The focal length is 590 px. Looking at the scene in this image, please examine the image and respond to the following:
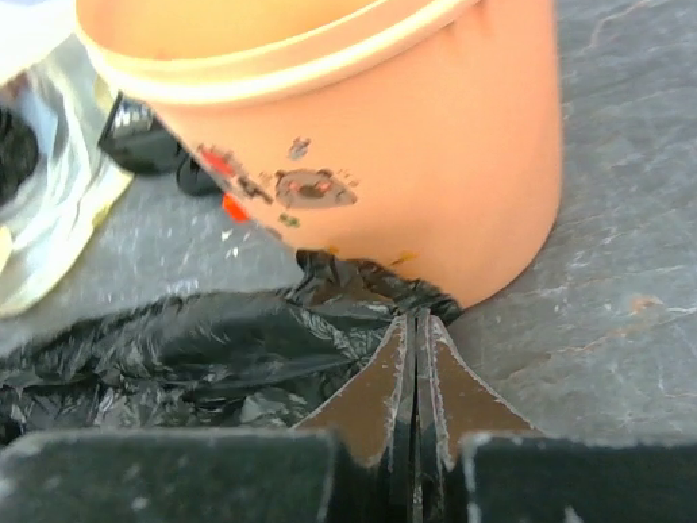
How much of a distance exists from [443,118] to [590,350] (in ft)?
0.639

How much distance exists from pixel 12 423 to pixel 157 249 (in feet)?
0.653

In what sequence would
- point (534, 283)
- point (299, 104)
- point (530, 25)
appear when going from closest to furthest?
point (299, 104)
point (530, 25)
point (534, 283)

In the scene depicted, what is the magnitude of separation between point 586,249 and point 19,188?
1.973 ft

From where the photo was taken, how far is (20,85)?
2.270 ft

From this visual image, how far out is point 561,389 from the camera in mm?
349

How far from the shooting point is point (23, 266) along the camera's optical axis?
61.0cm

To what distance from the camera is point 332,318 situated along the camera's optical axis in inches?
11.88

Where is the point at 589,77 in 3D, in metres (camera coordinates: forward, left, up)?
(0.480, -0.208, 0.159)

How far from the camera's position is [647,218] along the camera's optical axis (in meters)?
0.388

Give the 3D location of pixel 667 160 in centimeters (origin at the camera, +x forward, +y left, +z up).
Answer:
(40.7, -23.8, 7.6)

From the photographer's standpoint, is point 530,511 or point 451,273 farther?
point 451,273

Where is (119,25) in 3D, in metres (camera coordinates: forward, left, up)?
(0.319, 0.117, 0.122)

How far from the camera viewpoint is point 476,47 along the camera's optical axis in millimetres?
232

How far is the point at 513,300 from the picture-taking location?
0.394 m

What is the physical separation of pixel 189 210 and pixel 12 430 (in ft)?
0.792

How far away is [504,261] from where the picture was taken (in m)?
0.363

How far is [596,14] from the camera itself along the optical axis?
1.707 ft

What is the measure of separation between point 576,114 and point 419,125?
0.908 feet

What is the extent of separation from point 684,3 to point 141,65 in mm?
481

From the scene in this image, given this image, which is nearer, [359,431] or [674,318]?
[359,431]

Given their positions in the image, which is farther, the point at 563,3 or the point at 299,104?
the point at 563,3

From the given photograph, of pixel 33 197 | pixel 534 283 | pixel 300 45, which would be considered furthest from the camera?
pixel 33 197
